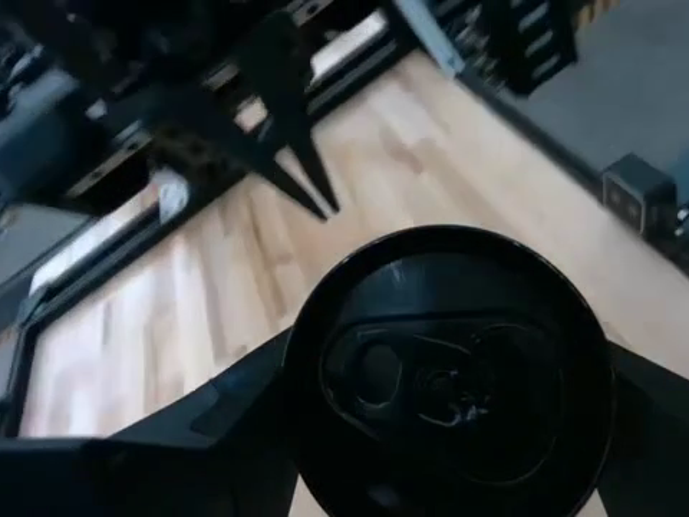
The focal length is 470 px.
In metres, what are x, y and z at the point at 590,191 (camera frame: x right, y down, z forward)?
(0.217, -0.059, 0.388)

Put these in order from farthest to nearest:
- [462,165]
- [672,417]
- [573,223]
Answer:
1. [462,165]
2. [573,223]
3. [672,417]

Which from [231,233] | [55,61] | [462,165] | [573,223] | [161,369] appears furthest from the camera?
[231,233]

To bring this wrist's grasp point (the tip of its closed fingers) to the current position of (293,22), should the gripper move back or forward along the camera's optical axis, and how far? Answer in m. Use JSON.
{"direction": "forward", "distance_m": 0.085}

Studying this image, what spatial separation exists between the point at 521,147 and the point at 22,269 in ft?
11.20

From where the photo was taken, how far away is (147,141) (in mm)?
205

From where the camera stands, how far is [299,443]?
0.08 m

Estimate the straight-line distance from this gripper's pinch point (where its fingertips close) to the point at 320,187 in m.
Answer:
0.11

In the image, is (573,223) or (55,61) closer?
(55,61)

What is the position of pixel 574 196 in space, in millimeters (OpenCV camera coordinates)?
(205, -56, 395)

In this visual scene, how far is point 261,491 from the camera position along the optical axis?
7.3 centimetres

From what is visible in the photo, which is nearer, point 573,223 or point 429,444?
point 429,444

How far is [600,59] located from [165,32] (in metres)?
1.71

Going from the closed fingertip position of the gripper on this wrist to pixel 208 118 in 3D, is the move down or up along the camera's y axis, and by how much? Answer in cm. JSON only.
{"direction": "up", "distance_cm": 7.6}

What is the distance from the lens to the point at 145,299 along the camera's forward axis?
67.2 cm

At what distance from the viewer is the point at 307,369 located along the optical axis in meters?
0.09

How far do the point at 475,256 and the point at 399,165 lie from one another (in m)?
0.48

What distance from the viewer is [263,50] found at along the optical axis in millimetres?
191

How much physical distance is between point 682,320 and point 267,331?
384mm

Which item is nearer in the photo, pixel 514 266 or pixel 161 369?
pixel 514 266

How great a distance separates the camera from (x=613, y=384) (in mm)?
75

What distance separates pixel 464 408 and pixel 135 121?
6.93 inches

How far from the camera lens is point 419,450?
0.08 meters

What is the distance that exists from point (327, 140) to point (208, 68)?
0.46 meters

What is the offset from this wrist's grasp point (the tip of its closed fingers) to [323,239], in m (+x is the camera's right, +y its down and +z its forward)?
(-0.044, -0.042, 0.438)

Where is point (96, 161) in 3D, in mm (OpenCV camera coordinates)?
(-101, -40, 203)

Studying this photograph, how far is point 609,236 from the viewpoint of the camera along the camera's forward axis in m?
0.36
